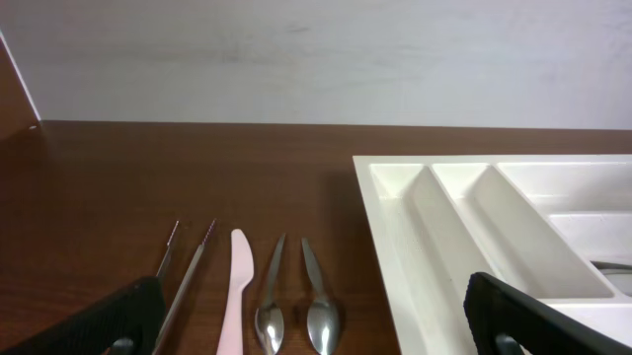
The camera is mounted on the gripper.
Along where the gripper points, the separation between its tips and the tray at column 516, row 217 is 22.3 cm.
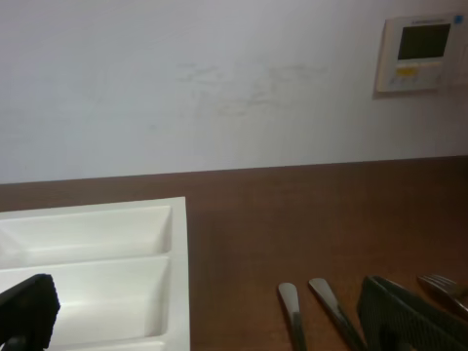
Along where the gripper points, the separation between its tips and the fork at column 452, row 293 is 16.5 cm.
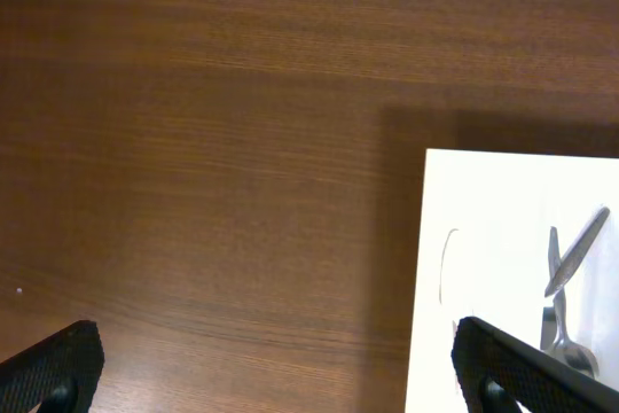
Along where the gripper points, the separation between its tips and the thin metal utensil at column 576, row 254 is 20.4 cm.
